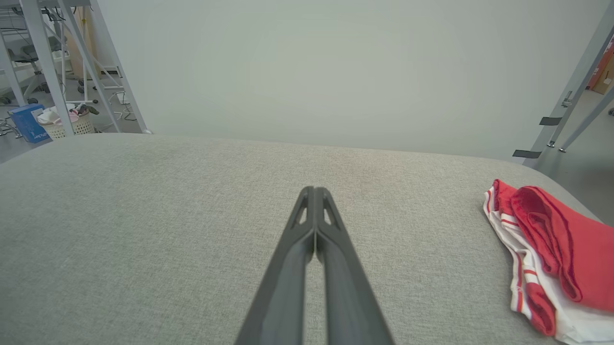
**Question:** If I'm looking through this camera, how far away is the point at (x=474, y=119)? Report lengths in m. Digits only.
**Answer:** 0.589

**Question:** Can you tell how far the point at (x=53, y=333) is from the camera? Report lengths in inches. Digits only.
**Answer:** 7.6

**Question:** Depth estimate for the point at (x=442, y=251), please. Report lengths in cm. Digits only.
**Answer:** 25.4

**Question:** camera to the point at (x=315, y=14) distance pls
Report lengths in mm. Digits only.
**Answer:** 534

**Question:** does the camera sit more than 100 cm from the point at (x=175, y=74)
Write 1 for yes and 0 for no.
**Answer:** 0

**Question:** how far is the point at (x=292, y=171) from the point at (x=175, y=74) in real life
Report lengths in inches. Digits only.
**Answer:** 22.0

